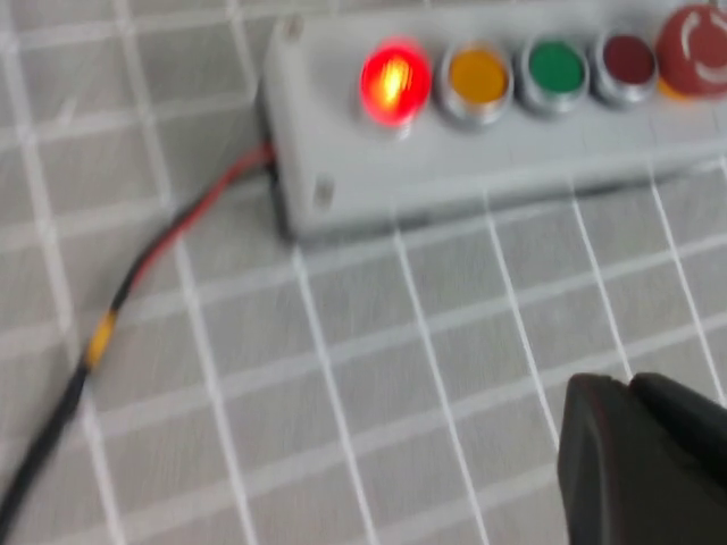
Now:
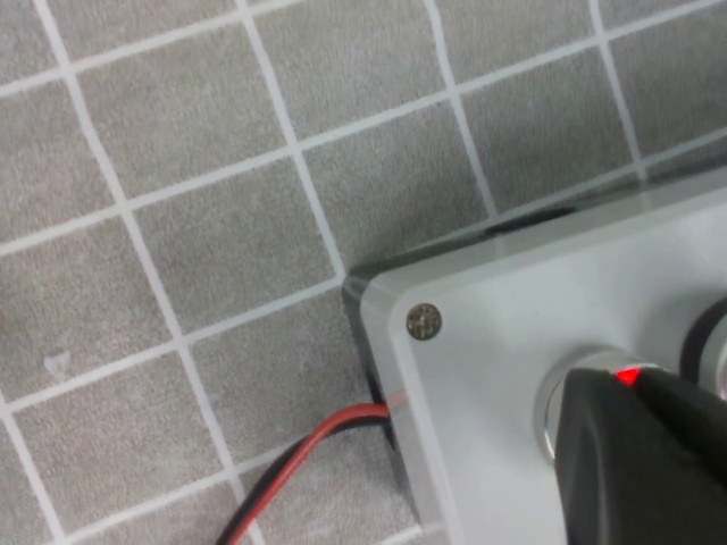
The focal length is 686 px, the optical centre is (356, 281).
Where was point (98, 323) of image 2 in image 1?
[95, 99]
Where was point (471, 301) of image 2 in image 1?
[319, 28]
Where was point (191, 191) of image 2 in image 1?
[166, 33]
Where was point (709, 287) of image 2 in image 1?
[445, 47]
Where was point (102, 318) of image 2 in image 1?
[98, 96]
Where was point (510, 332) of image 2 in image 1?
[338, 47]
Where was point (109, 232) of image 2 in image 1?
[111, 47]
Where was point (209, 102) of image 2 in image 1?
out of view
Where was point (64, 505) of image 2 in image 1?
[52, 209]
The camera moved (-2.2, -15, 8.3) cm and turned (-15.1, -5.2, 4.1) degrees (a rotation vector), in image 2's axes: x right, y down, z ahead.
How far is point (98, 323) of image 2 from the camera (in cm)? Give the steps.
In image 1: (95, 99)
Lens distortion: small
Corrected for the turn = (95, 99) rotated by (15.1, 5.2, -4.1) degrees = (120, -85)
Disparity in y = -85 - 323 = -408 px
Pixels from centre = -85 - 281 = -366 px
Depth = (focal length × move down - pixels from centre × move ahead) / disparity = (686 × (-15) - (-366) × 8.3) / (-408) = (-10290 - (-3037.8)) / (-408) = -7252.2 / (-408) = 17.8 cm
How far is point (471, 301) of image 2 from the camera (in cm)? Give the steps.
In image 1: (319, 28)
Lens distortion: small
Corrected for the turn = (319, 28) rotated by (15.1, 5.2, -4.1) degrees = (353, -203)
Disparity in y = -203 - 301 = -504 px
Pixels from centre = -203 - 281 = -484 px
Depth = (focal length × move down - pixels from centre × move ahead) / disparity = (686 × (-15) - (-484) × 8.3) / (-504) = (-10290 - (-4017.2)) / (-504) = -6272.8 / (-504) = 12.4 cm
